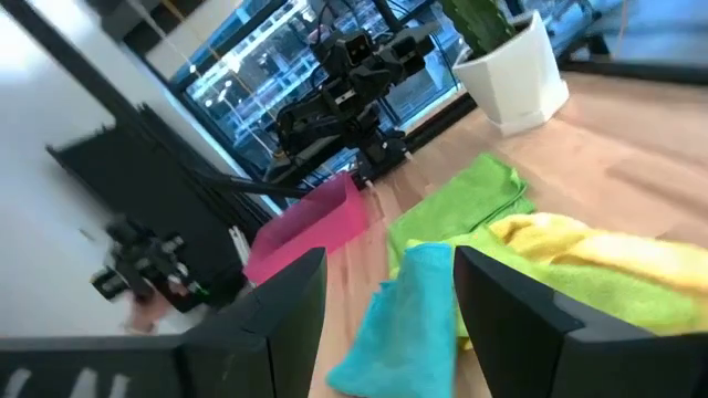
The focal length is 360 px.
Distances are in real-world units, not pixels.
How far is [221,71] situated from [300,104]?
2.115 metres

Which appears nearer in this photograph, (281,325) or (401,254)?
(281,325)

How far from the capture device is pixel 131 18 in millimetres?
2223

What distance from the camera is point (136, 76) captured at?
2235 mm

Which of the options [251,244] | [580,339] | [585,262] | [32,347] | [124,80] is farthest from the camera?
[124,80]

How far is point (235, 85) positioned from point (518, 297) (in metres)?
2.837

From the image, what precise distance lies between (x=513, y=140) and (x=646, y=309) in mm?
344

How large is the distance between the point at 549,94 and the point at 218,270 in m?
0.808

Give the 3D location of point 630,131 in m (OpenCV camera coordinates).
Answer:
(0.310, -0.080, 0.407)

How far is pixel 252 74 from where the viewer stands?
8.542 feet

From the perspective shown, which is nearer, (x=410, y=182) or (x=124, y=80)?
(x=410, y=182)

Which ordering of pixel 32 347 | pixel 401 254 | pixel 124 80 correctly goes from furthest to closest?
1. pixel 124 80
2. pixel 401 254
3. pixel 32 347

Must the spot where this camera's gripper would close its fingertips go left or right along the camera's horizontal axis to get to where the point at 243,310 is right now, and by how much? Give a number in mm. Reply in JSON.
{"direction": "left", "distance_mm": 32}

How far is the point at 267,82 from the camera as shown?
2645mm

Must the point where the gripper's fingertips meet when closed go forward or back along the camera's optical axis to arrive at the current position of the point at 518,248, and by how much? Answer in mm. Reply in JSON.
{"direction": "forward", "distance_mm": 241}

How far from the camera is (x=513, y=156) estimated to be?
51.1 centimetres

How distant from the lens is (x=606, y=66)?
0.515 meters

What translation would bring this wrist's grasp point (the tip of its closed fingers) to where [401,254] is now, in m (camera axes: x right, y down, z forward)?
(0.044, 0.056, 0.379)

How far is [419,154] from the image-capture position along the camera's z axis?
724 mm

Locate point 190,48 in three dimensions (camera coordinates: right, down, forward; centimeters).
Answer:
(-115.7, -103.4, 240.6)

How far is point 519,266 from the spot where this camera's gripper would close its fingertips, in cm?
24.5

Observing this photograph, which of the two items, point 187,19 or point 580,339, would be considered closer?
point 580,339

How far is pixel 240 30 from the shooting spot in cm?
246.0

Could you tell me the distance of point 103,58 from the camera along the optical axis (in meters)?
2.114

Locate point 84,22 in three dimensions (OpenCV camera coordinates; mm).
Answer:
(-1653, -1062, 2111)

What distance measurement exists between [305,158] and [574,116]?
63.9 cm
